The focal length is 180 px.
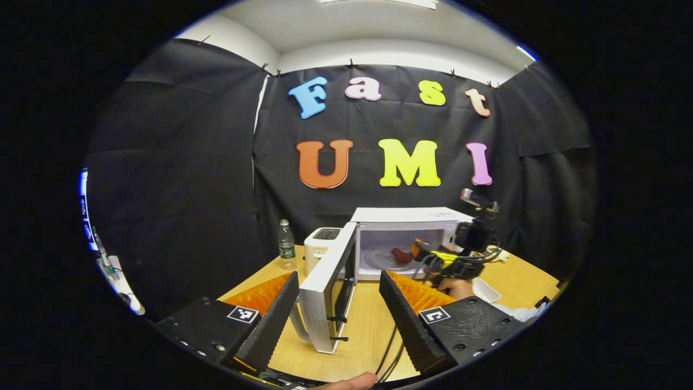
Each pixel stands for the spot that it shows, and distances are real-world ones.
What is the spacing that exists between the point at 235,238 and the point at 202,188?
1.094 feet

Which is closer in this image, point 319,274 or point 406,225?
point 319,274

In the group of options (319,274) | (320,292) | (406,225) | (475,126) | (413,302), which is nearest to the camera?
(413,302)

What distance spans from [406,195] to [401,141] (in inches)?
13.04

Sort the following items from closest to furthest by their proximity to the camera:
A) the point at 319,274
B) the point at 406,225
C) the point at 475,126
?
the point at 319,274
the point at 406,225
the point at 475,126

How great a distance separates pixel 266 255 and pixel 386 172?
87.8 cm

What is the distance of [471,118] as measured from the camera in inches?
29.68

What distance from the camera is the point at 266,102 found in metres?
0.86

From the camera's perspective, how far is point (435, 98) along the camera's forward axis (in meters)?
0.80

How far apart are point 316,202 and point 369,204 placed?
269mm

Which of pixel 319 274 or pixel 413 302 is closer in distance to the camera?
pixel 413 302

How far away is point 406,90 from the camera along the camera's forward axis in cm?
81.9

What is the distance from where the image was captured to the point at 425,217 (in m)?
0.49

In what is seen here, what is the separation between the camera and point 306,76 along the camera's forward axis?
87.3 cm

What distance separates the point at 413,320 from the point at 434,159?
94.0 cm

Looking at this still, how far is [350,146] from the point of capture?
87.8cm

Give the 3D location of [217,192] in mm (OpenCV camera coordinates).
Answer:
(-595, -27, 655)

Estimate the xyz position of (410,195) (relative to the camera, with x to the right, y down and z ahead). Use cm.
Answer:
(34.6, -0.7, 85.4)

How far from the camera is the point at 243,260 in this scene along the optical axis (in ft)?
2.51

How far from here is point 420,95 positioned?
0.81 m

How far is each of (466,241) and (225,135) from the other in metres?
1.01

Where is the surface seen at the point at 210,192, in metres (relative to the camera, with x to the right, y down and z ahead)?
(-0.613, -0.023, 0.621)
